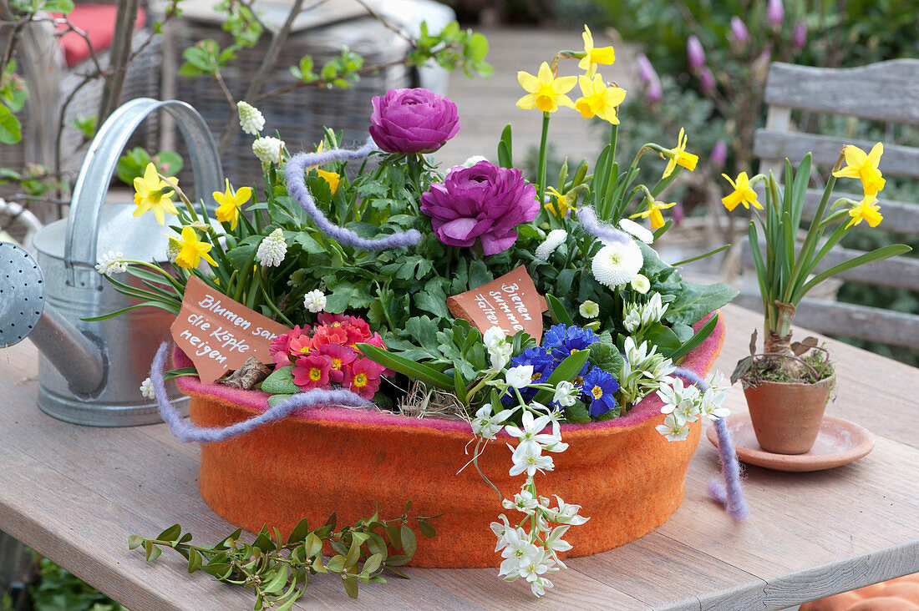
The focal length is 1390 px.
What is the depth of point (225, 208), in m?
1.128
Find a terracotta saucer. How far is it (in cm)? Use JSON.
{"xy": [816, 459], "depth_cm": 121.8}
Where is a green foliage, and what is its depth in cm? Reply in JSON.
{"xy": [299, 556], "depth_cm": 104.7}
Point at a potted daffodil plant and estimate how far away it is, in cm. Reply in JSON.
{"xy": [789, 280], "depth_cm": 121.3}
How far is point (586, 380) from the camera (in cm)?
103.9
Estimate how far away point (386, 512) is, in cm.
106.4
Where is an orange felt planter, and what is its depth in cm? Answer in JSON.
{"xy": [429, 467], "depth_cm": 104.6}
